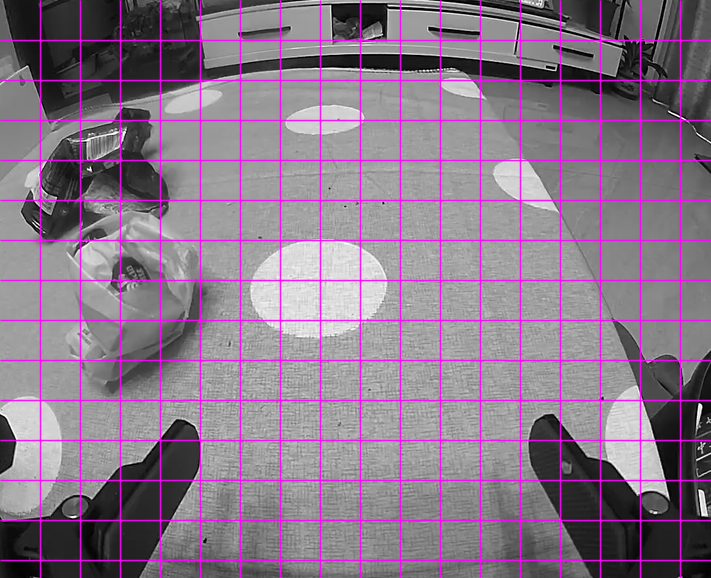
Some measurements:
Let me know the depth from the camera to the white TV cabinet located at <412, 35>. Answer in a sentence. The white TV cabinet located at <412, 35> appears at a camera distance of 57.4 in.
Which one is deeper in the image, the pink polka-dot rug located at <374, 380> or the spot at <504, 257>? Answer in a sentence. In this photo, of the spot at <504, 257> and the pink polka-dot rug located at <374, 380>, the more distant one is the spot at <504, 257>.
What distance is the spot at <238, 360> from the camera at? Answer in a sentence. Along the camera's viewing axis, the spot at <238, 360> is 6.9 in out.
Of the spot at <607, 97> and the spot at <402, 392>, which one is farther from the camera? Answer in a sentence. From the camera's viewpoint, the farther of the spot at <402, 392> and the spot at <607, 97> is the spot at <607, 97>.
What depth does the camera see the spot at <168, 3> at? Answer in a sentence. The distance between the lens and the spot at <168, 3> is 55.5 in.
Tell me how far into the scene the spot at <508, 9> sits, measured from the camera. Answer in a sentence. The distance between the lens and the spot at <508, 9> is 52.7 in.
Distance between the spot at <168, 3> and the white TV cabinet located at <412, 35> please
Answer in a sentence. The direct distance between the spot at <168, 3> and the white TV cabinet located at <412, 35> works out to 47.0 in.
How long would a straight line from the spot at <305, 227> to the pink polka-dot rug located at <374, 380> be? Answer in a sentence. The vector from the spot at <305, 227> to the pink polka-dot rug located at <374, 380> has a length of 4.2 in.
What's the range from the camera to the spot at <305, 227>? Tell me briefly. The depth of the spot at <305, 227> is 9.2 in.
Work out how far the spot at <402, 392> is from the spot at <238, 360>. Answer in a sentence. Measured point to point, the spot at <402, 392> and the spot at <238, 360> are 2.9 in apart.
